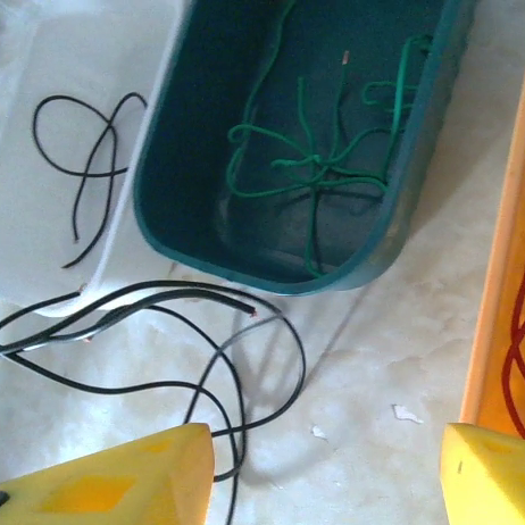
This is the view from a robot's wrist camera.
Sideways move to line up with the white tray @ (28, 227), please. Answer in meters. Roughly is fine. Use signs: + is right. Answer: -0.24
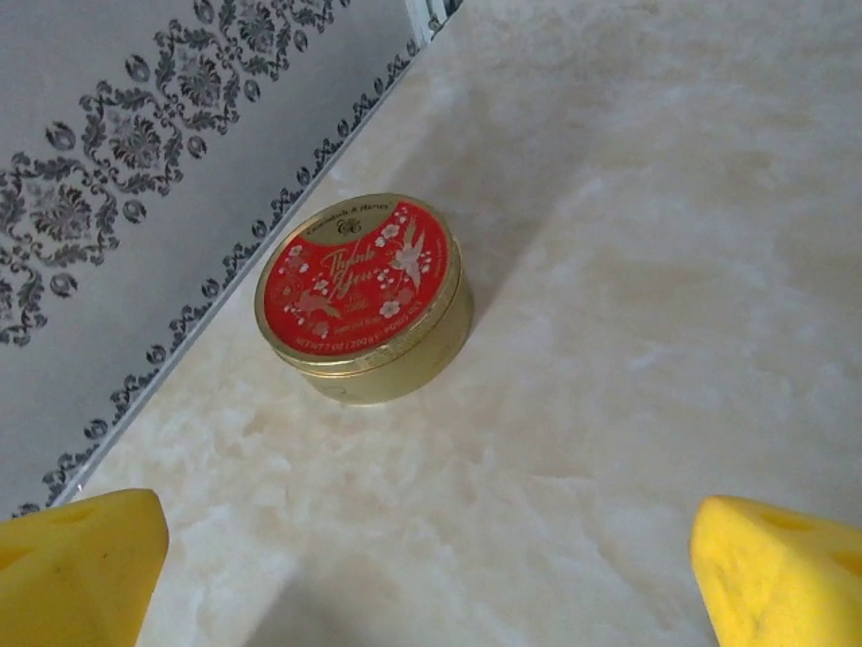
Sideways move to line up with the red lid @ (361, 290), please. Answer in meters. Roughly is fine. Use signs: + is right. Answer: -0.03
